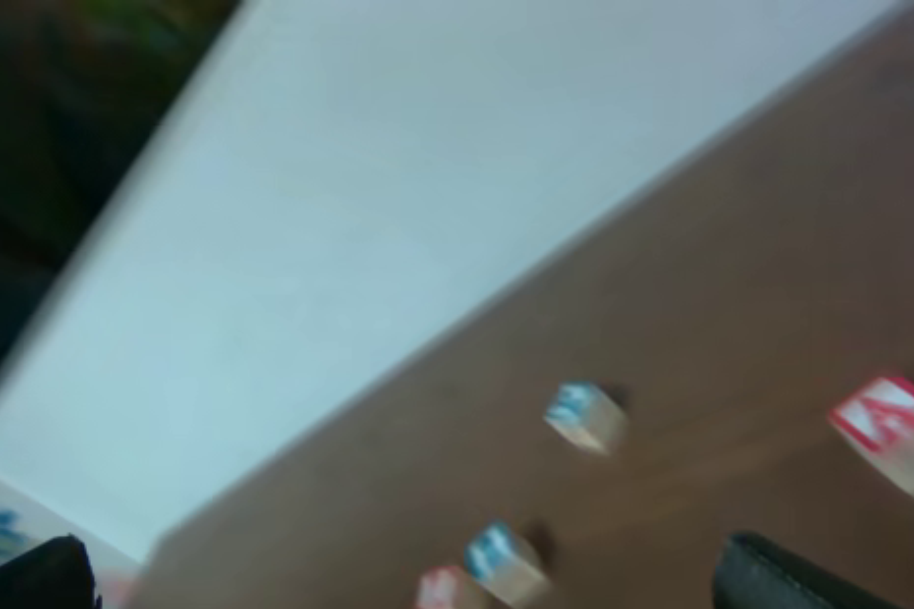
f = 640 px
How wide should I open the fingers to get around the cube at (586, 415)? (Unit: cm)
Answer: 4.7 centimeters.
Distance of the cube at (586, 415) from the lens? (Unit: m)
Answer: 0.396 meters.
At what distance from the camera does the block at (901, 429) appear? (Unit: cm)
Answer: 23.8 centimeters.
